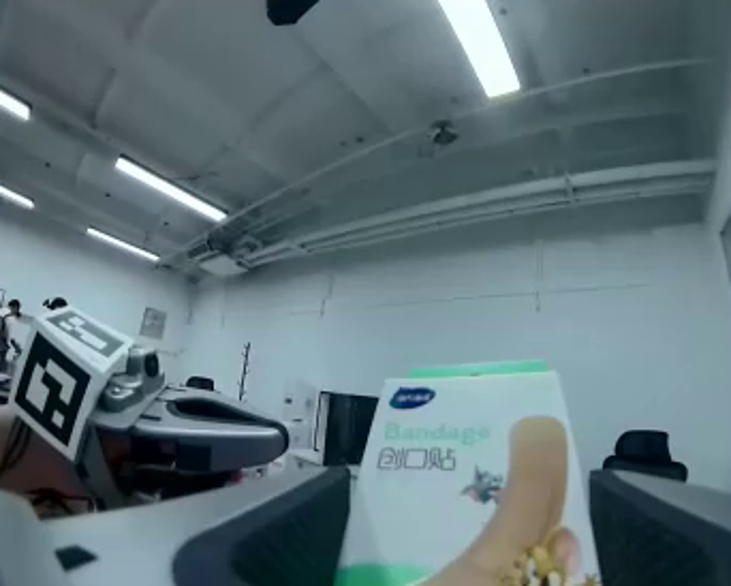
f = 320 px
| true distance the spot at (608,296) to the blue oval logo located at (409,401) (meters) | 2.42 |
| farther one between the blue oval logo located at (409,401) and the spot at (548,97) | spot at (548,97) |
| the spot at (182,343) distance from viewpoint (meters) | 6.52 |
| nearer item, the spot at (319,31) vs the spot at (608,296) | spot at (608,296) |
| closest to lens, the spot at (700,122) or the spot at (413,488) | spot at (413,488) |
| distance camera to the spot at (623,264) (meters) | 1.84 |
| distance between the spot at (182,343) and the spot at (548,97) (meters) | 7.22 |
| 3D distance between the spot at (413,488) and the spot at (319,31) (meters) | 3.11 |
